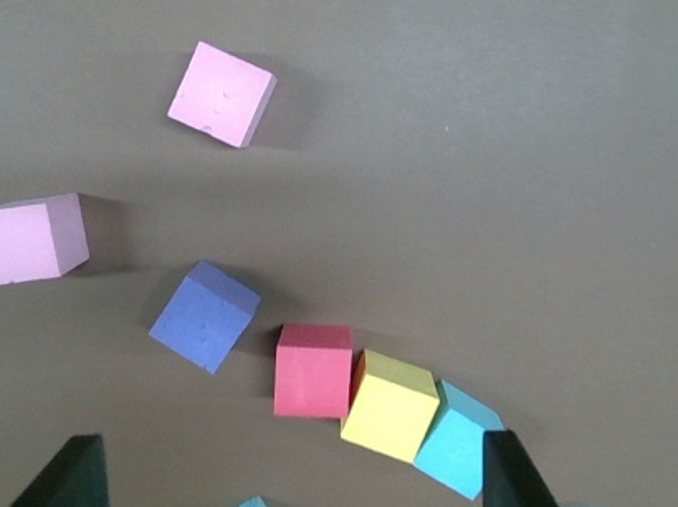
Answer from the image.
Which direction, right or left, is a sideways-moving arm going if it passes over the pink block near (222, 96) before the pale pink matte foam cube near (30, 238)? Left
If the photo were rotated 90 degrees clockwise, would the pale pink matte foam cube near (30, 238) appear above or below the pink block near (222, 96)? Above
To set a sponge in the opposite half of the image from the purple block near (210, 311), should the robot put it in the right or left half? Right
